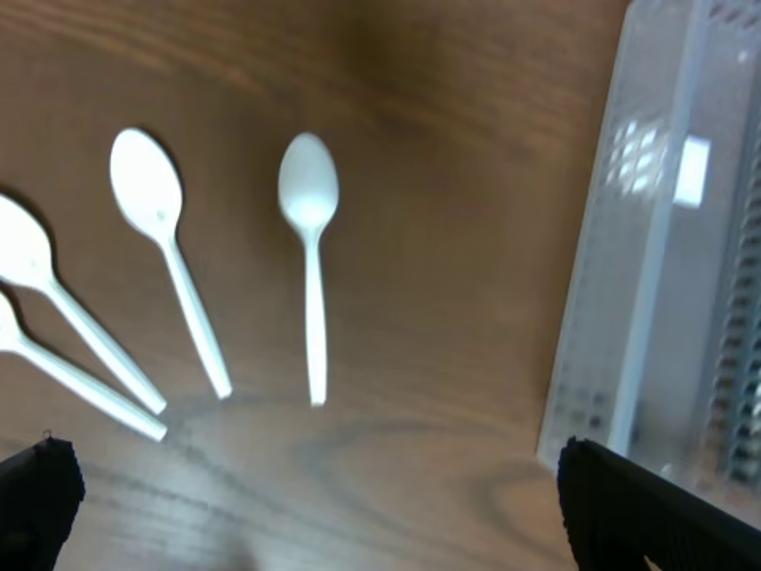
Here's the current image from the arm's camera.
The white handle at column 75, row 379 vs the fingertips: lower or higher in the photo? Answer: In the photo, the white handle at column 75, row 379 appears higher than the fingertips.
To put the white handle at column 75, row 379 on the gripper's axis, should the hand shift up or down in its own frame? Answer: Go down.
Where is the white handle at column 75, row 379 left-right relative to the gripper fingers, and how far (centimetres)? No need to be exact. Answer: Close to 14 centimetres left.
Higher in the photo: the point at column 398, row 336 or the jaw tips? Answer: The point at column 398, row 336 is higher in the photo.
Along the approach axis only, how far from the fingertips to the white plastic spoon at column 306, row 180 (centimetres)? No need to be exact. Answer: Estimated 25 centimetres.
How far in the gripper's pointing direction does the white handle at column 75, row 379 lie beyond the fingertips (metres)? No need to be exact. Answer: About 0.18 metres.
